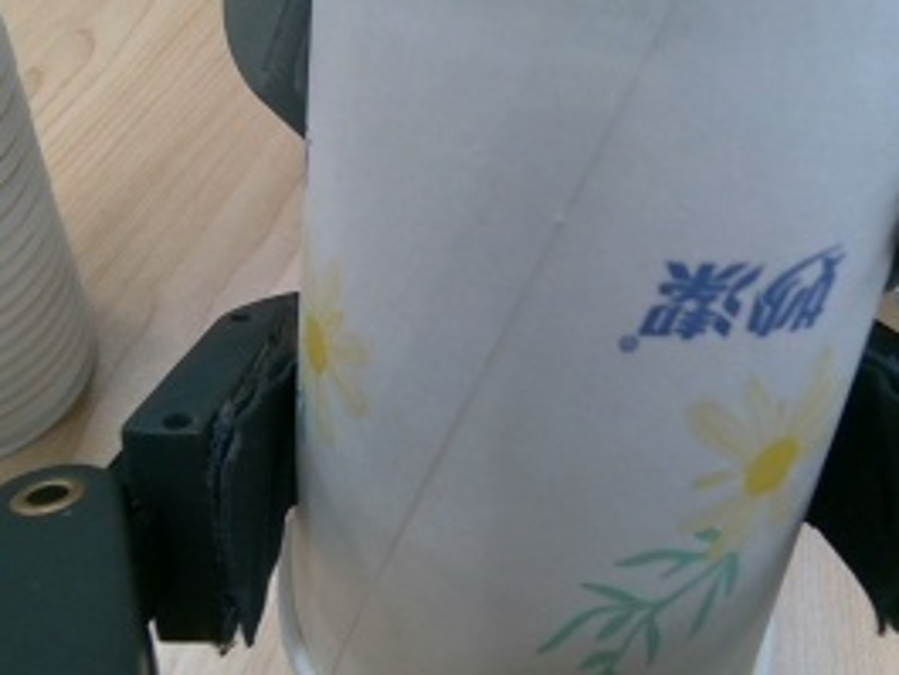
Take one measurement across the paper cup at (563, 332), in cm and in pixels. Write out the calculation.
True size ≈ 5.3 cm
Edge pixels: (303, 318), (859, 348)
Apparent size = √((859 - 303)² + (348 - 318)²) = 557 px
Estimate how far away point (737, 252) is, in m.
0.056
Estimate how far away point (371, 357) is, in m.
0.068
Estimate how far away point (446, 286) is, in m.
0.061
